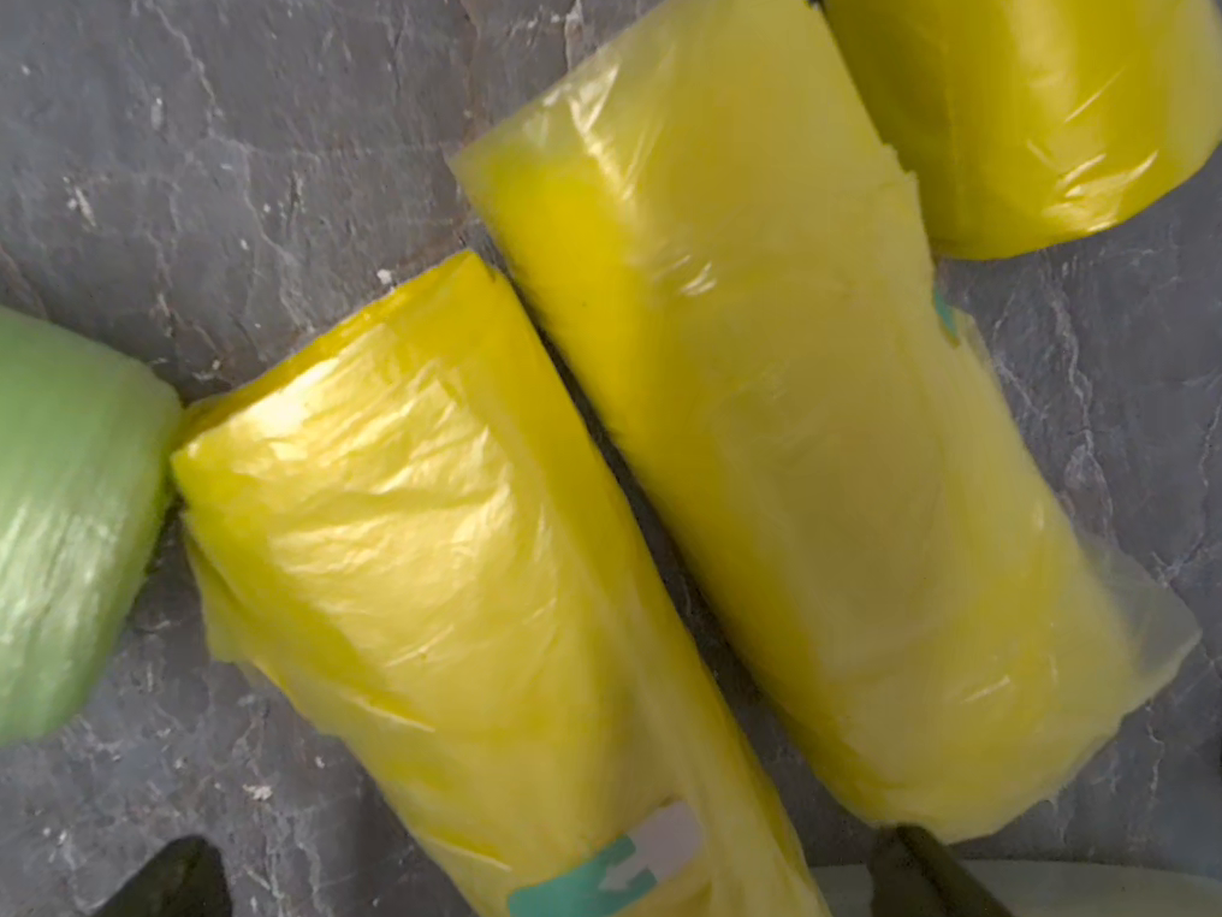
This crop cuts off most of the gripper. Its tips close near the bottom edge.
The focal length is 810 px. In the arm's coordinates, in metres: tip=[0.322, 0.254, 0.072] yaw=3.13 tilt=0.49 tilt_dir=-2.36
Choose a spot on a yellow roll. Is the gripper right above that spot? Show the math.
Yellow roll: at (502, 692)
Spot straight below the gripper: (487, 793)
Offset right in the picture: about 0.001 m
Offset up in the picture: about 0.015 m
Picture right, in the arm's axes = (cos(yaw), sin(yaw)) = (cos(3.13), sin(3.13)) = (-1.000, 0.012)
Picture up, in the arm's axes = (-sin(yaw), cos(yaw)) = (-0.012, -1.000)
Move = offset right * picture right + offset up * picture up = 0.001 * (-1.000, 0.012) + 0.015 * (-0.012, -1.000) = (-0.001, -0.015) m
Target = tip + move = (0.322, 0.254) + (-0.001, -0.015) = (0.321, 0.239) m
Length of the move = sqrt((-0.001)^2 + (-0.015)^2) = 0.015 m
Lined up (within 0.02 m)? 0.015 < 0.02, so yes
